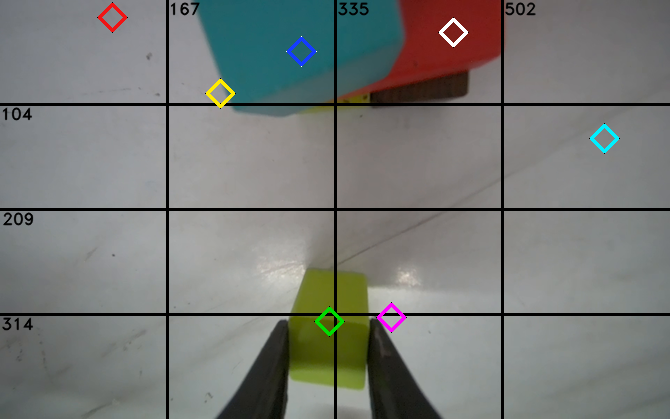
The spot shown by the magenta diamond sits 12 cm from the camera.
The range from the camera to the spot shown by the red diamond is 10 cm.
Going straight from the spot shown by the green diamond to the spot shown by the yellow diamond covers 10 cm.
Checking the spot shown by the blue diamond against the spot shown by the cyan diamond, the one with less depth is the spot shown by the blue diamond.
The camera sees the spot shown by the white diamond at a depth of 6 cm.
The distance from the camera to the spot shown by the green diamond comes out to 8 cm.
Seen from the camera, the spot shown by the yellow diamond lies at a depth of 10 cm.
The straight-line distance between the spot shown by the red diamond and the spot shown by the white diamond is 13 cm.
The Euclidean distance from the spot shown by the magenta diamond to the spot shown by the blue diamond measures 12 cm.
